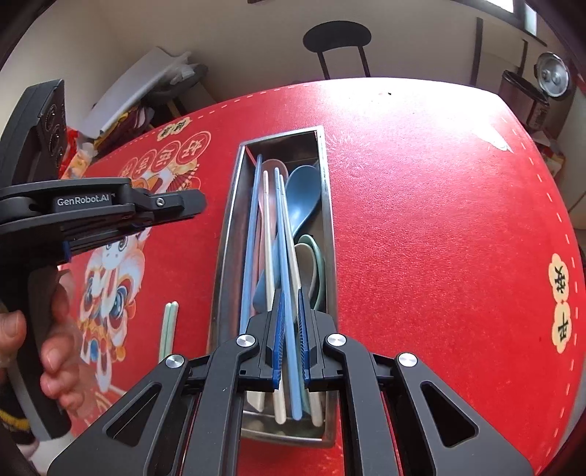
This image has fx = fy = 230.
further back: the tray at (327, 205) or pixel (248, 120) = pixel (248, 120)
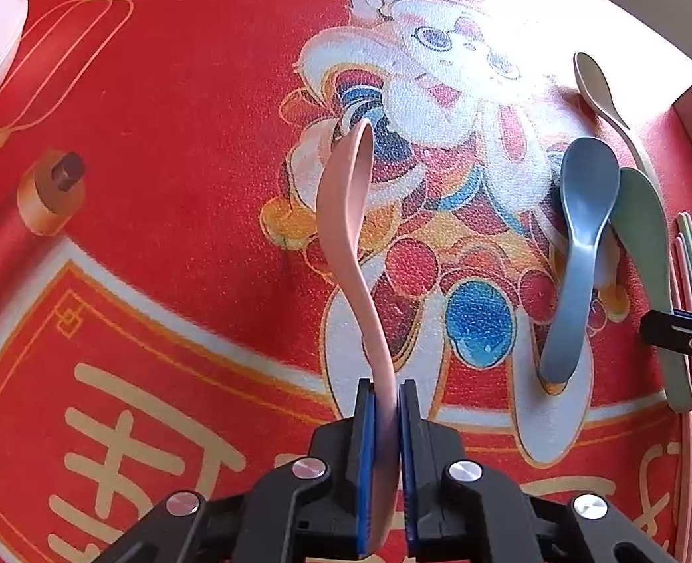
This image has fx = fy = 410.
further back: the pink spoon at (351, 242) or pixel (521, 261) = pixel (521, 261)
